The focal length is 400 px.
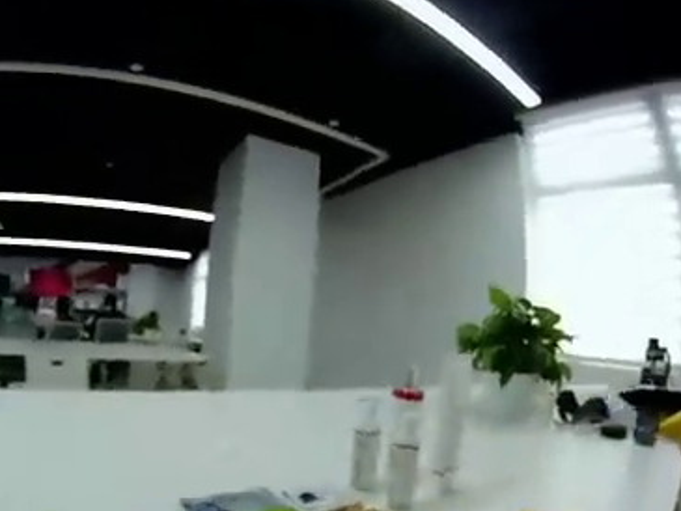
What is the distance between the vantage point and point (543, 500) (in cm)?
39.6

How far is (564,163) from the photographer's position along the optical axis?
7.734 ft

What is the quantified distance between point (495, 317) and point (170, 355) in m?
2.327

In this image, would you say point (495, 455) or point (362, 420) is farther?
point (495, 455)

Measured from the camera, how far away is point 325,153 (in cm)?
353.7

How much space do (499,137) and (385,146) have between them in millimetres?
1006

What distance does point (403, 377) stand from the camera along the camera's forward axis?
117.09 inches

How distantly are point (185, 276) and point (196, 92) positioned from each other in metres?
3.045

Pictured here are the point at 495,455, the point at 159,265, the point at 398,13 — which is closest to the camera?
the point at 495,455

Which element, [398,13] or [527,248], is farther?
[527,248]

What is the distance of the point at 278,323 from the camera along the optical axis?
306.0 cm

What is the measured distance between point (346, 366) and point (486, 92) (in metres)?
2.580

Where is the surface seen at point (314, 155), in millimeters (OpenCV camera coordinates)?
(-210, -890, 3442)

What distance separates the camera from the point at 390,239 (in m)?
3.387

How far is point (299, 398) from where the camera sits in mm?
1067

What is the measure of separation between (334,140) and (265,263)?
122.4 centimetres

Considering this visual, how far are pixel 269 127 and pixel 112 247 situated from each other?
2997 mm

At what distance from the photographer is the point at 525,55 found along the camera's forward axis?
211.9 cm

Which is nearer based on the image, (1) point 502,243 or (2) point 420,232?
(1) point 502,243

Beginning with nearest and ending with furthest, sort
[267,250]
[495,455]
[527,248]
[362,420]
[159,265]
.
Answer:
[362,420], [495,455], [527,248], [267,250], [159,265]

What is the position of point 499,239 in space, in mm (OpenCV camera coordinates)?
(1108, -150, 2626)

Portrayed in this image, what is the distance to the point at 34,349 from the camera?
1.822 metres

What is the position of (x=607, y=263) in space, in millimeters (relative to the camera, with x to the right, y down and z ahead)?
(1636, -46, 2030)
